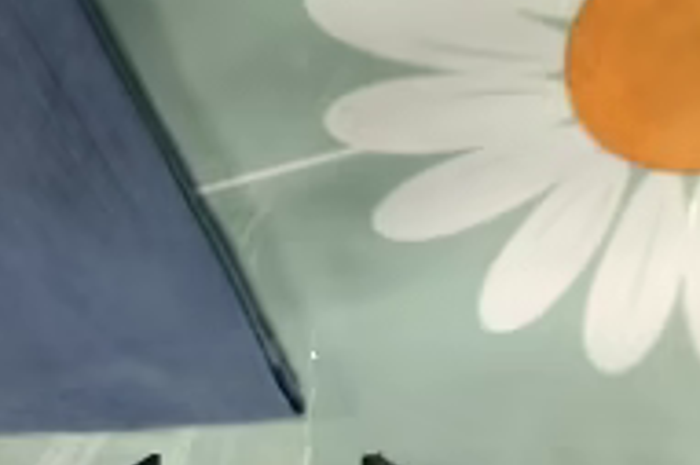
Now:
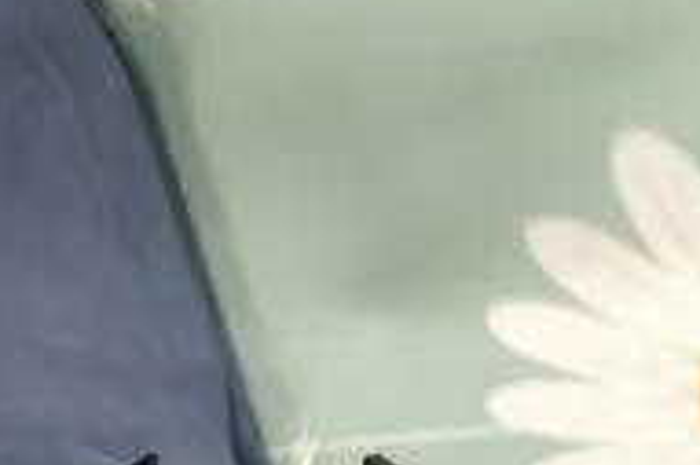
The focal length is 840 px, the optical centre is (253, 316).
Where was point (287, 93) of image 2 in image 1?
out of view
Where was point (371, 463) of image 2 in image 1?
on the gripper
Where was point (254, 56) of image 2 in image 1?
out of view
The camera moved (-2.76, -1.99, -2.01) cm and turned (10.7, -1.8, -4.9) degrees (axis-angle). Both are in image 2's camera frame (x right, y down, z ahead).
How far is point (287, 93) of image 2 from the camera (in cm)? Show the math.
Same point in image 1: out of view, so can't triangulate
Depth by eye ~ 17.8 cm
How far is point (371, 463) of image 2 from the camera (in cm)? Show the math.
Same point in image 1: it moves with the camera, so can't triangulate
Depth by eye ~ 18.9 cm
